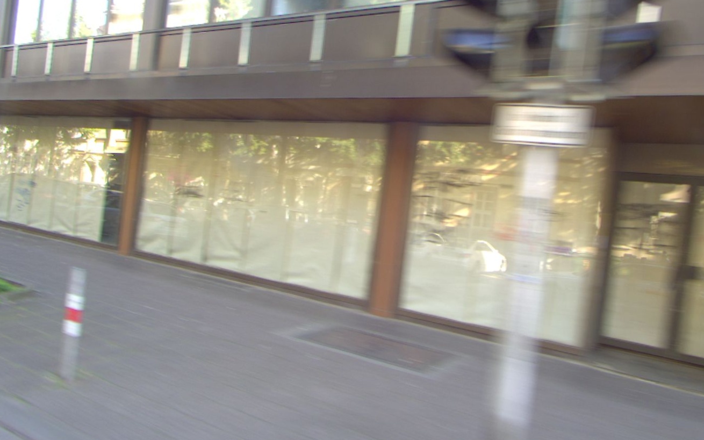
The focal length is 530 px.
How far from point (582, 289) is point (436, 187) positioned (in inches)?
90.9

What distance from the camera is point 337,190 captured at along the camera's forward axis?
27.2ft

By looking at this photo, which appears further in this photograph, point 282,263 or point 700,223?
point 282,263

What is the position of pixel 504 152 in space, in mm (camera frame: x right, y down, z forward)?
(2010, -850, 6941)

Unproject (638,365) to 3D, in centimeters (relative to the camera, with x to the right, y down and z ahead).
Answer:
(354, 173, 641)

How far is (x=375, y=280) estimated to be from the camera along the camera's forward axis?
775 cm

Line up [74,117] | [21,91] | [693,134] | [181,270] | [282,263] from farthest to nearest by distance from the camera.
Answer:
1. [74,117]
2. [21,91]
3. [181,270]
4. [282,263]
5. [693,134]

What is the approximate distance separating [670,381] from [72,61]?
1295cm

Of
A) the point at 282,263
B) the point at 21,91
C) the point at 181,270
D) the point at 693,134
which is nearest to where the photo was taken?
the point at 693,134

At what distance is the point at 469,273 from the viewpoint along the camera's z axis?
7.08 meters

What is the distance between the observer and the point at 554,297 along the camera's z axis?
21.3 ft

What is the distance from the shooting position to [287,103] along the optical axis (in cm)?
761

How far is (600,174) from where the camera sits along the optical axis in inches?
248

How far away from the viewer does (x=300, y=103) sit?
7.59 metres

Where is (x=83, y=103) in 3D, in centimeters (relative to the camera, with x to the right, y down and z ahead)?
(-510, -213, 1033)

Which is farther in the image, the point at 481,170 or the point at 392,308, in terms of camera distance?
the point at 392,308

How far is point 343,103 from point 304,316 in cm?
279

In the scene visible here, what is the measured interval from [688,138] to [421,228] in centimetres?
354

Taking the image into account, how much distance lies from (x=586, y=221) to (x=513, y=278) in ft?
3.65

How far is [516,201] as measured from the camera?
22.4 feet

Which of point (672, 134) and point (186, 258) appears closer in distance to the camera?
point (672, 134)

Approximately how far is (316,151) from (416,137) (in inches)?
70.9

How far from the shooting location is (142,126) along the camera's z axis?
10875 mm
